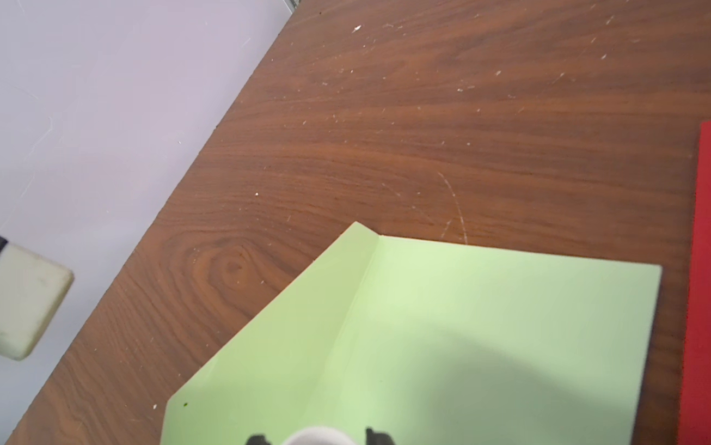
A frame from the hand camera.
Question: Say whether the surface at <492, 92> sits closer to the lens than the surface at <63, 65> does. Return a boolean.
Answer: True

Question: What is the distance between the surface at <492, 92> and the surface at <213, 229>, measured point to point?
Answer: It's about 10.4 inches.

Question: So how far away from us is the surface at <46, 34> in this picture?
Answer: Close to 14.1 inches.

